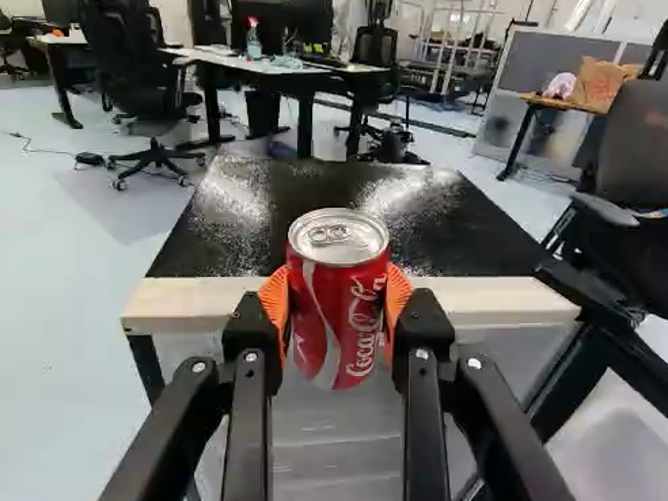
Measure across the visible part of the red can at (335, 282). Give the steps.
Physical size ≈ 11.4 cm
Edge pixels: (330, 387), (340, 208)
Apparent size = √((340 − 330)² + (387 − 208)²) = 179 px
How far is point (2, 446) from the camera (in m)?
0.827
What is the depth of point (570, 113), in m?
2.896
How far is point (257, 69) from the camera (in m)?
1.705
